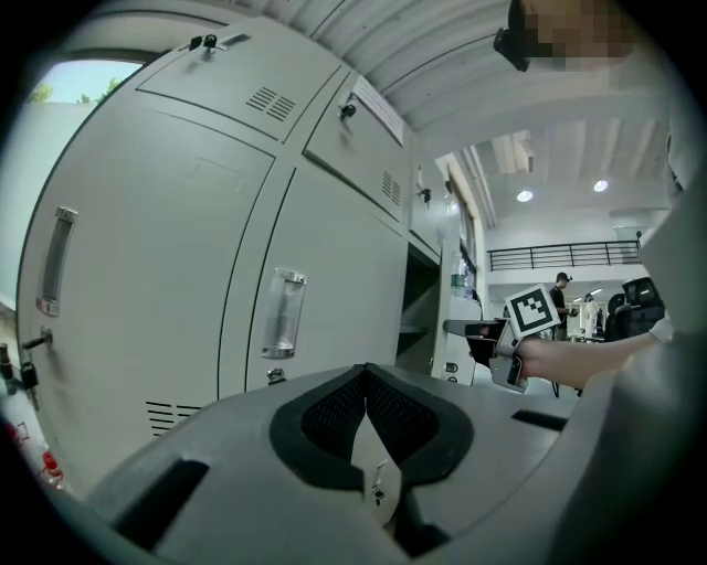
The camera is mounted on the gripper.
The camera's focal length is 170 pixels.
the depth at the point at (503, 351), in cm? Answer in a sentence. Along the camera's viewing axis, the point at (503, 351) is 19.2 cm out.
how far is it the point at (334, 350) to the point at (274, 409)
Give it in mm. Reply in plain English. Straight-line distance, the point at (334, 350) to the point at (274, 409): 190 mm.
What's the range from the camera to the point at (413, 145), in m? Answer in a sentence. Seen from the camera, the point at (413, 145) lies at a depth of 0.460 m.
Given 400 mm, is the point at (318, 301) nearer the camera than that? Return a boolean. true
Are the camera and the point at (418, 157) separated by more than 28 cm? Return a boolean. true
